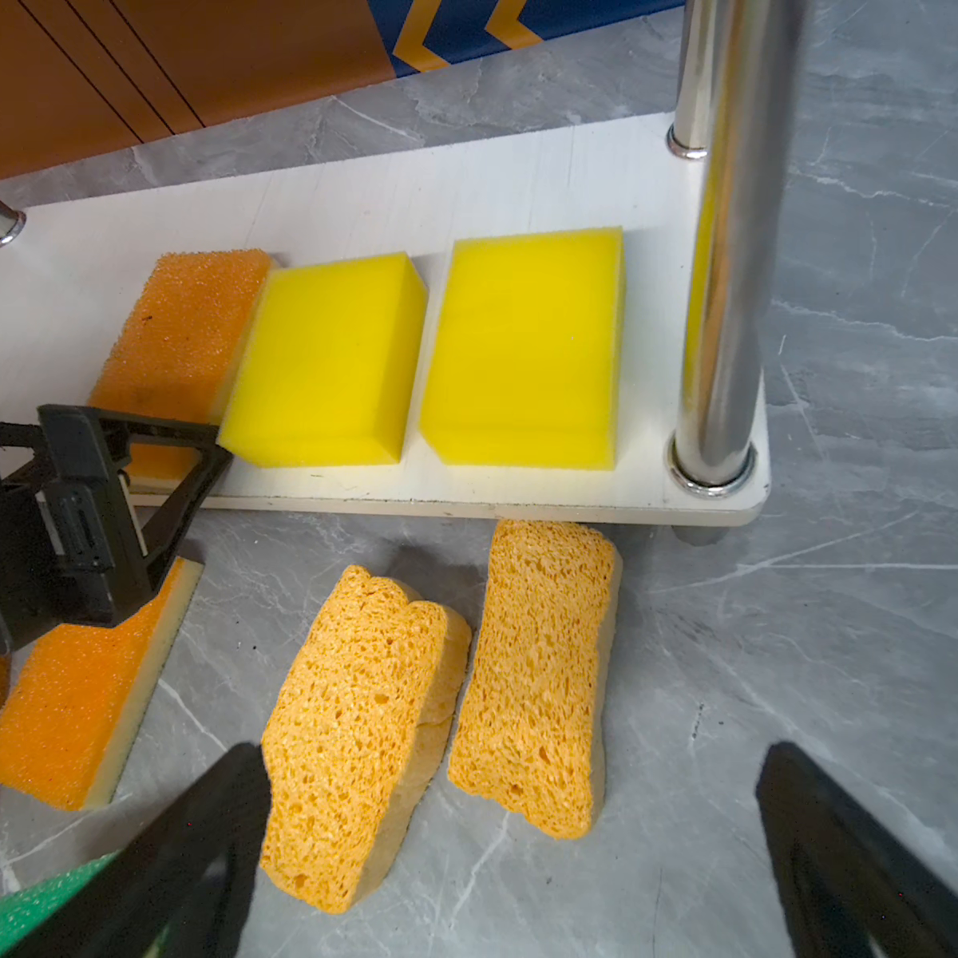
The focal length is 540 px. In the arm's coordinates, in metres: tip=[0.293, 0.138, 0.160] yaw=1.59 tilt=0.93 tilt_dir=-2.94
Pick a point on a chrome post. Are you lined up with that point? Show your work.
Chrome post: pixel (726, 248)
Spot straight below the gripper: (594, 751)
Error right in the image: about 0.047 m
Error up in the image: about 0.080 m
Image right, in the arm's axes = (cos(yaw), sin(yaw)) = (cos(1.59), sin(1.59)) = (-0.019, 1.000)
Image up, in the arm's axes = (-sin(yaw), cos(yaw)) = (-1.000, -0.019)
Move = error right * image right + error up * image up = 0.047 * (-0.019, 1.000) + 0.080 * (-1.000, -0.019) = (-0.081, 0.045) m
Goal = tip + move = (0.293, 0.138) + (-0.081, 0.045) = (0.212, 0.183) m
Length of the move = sqrt((-0.081)^2 + 0.045^2) = 0.093 m
Lined up (within 0.02 m)? 0.093 >= 0.02, so no
